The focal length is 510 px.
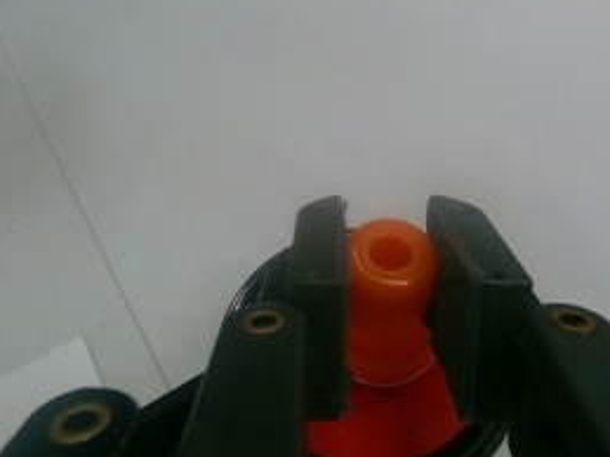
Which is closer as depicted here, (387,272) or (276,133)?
(387,272)

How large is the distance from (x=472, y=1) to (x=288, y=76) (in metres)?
0.11

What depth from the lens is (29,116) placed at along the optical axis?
0.20 metres

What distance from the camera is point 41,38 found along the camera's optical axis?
0.801 feet

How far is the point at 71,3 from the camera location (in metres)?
0.27

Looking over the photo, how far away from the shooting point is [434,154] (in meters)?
0.17

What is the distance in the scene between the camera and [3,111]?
208 millimetres

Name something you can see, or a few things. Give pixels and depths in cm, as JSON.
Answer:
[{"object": "orange stamp", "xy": [389, 274], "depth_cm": 9.1}]

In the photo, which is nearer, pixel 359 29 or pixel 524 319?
pixel 524 319

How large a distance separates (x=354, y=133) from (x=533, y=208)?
68 millimetres

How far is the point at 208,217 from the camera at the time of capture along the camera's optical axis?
0.532 ft

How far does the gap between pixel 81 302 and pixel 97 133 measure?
77mm

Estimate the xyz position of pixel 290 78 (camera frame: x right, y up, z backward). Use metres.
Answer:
(-0.005, 0.062, -0.212)

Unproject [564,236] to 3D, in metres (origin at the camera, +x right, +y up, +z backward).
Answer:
(0.077, -0.002, -0.147)

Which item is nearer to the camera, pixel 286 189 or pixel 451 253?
pixel 451 253

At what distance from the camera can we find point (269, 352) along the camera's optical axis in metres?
0.07

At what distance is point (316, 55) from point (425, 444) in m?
0.17

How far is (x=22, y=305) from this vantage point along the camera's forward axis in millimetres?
145
